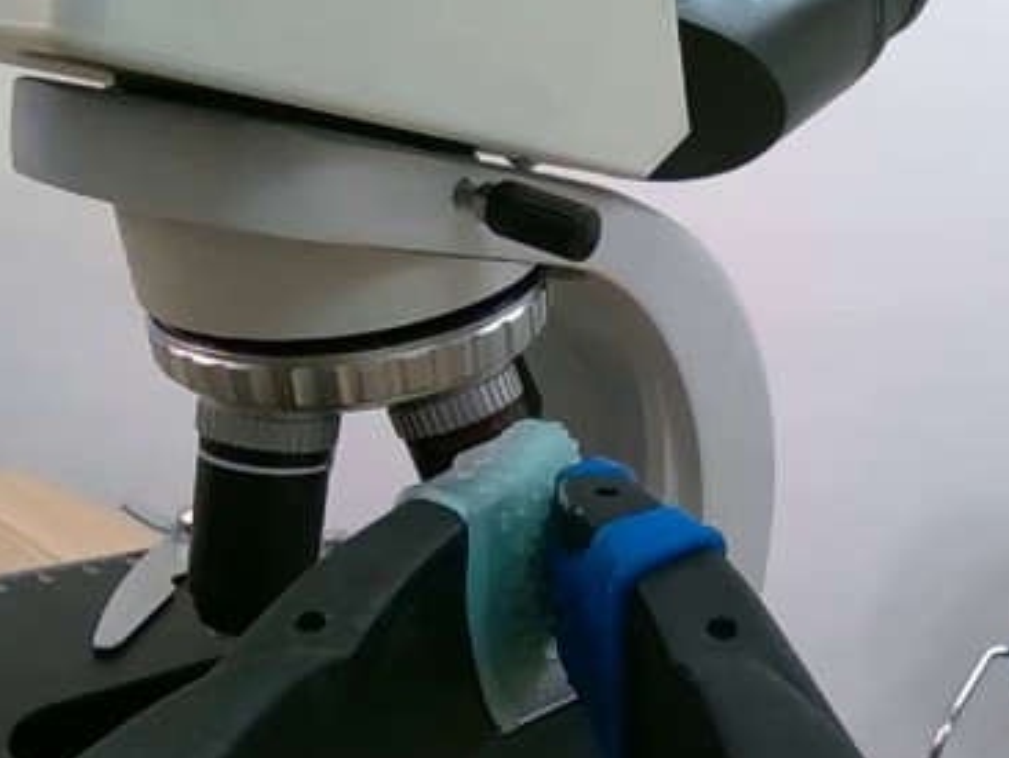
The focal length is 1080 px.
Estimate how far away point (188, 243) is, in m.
0.15
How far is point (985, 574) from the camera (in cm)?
113.0
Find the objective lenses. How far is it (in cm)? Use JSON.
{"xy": [263, 514], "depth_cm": 17.9}
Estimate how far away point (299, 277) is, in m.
0.15
